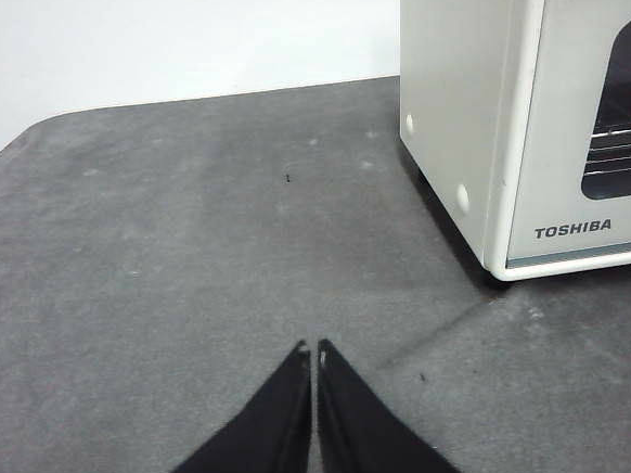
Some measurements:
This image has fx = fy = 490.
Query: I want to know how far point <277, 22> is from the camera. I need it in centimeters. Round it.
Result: 64 cm
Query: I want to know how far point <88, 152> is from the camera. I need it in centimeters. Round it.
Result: 56 cm
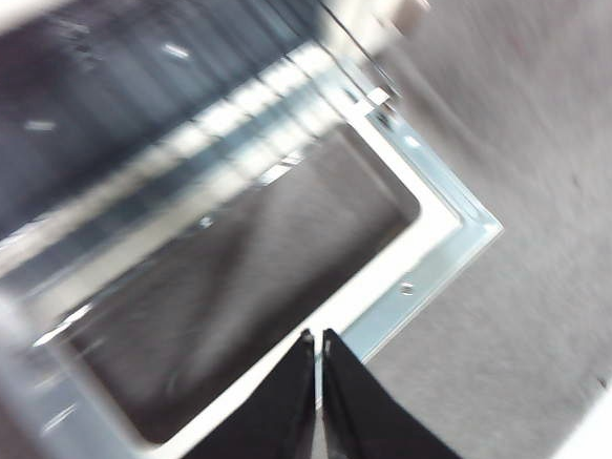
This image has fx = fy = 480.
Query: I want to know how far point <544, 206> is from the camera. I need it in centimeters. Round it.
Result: 39 cm
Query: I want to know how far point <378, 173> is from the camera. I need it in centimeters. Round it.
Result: 37 cm
